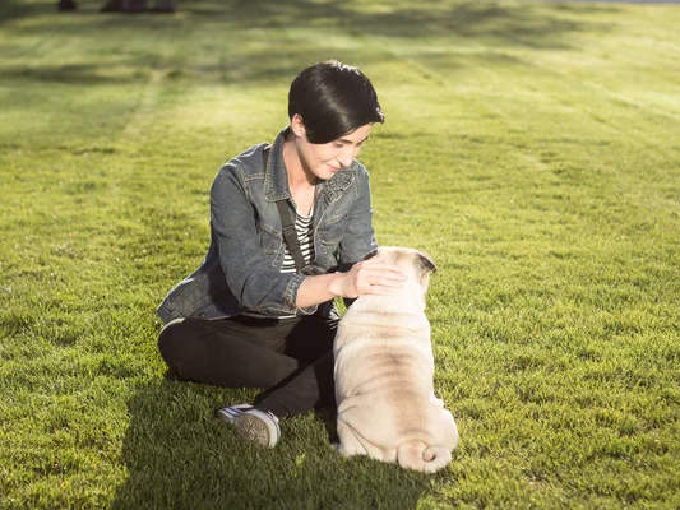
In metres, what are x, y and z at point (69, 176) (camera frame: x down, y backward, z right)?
(-0.93, -9.50, -3.21)

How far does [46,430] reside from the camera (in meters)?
3.92

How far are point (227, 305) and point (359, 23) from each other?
2597 centimetres

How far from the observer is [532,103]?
582 inches

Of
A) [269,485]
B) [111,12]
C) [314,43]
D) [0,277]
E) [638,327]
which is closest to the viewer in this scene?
[269,485]

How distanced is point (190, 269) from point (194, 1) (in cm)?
3278

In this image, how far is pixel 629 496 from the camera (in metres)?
3.37

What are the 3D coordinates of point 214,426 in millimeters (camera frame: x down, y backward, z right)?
(834, -3890, -608)

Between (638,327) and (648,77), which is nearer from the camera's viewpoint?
(638,327)

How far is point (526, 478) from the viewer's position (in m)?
3.49

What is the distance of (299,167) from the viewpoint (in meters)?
4.06

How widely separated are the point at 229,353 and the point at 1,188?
6001 millimetres

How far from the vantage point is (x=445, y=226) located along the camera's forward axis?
7.58 m

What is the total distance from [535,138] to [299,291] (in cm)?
873

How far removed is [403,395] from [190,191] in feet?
19.5

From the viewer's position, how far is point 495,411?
4088mm

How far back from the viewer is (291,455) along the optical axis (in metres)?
3.65

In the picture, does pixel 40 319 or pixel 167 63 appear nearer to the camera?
pixel 40 319

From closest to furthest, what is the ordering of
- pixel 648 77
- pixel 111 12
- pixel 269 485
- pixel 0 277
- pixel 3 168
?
1. pixel 269 485
2. pixel 0 277
3. pixel 3 168
4. pixel 648 77
5. pixel 111 12

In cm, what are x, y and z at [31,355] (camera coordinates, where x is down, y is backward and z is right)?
(59, -474, -183)

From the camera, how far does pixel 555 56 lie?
21720 mm

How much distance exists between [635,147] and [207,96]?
345 inches

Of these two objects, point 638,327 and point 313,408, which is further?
point 638,327
